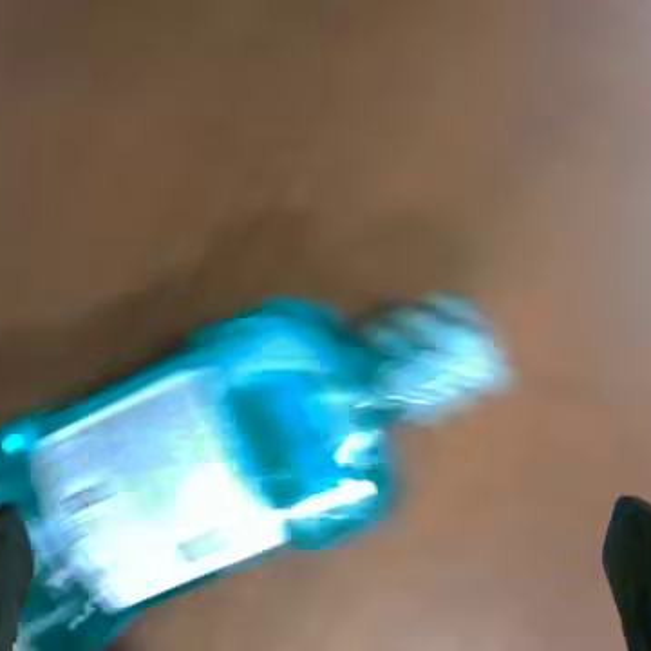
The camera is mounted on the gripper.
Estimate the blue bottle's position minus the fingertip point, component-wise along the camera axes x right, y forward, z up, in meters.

(-0.029, 0.075, -0.006)

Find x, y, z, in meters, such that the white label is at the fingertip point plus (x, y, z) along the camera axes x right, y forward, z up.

(-0.047, 0.077, -0.020)

